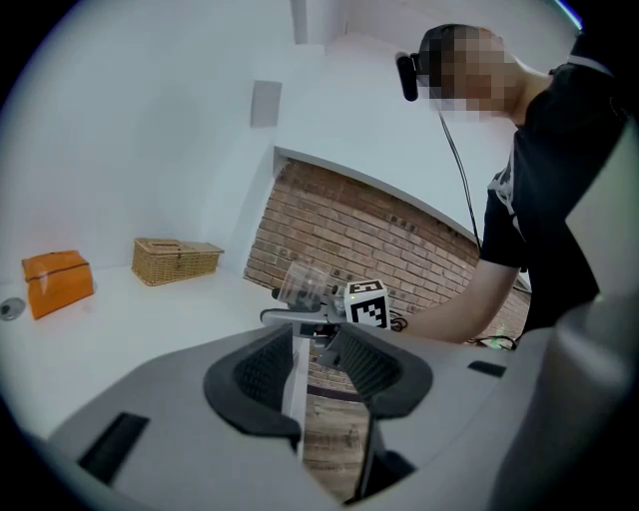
**Depth estimate for the cup at [302, 286], please.**
about 21.6 centimeters

**Now determine: the point at [202, 304] or the point at [201, 231], which is farther from the camera?**
the point at [201, 231]

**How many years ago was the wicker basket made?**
I can't tell the basket's age from this photo.

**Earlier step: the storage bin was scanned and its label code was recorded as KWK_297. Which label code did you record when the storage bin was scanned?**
KWK_297

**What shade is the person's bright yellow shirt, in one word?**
Black.

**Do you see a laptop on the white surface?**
No, there isn't one.

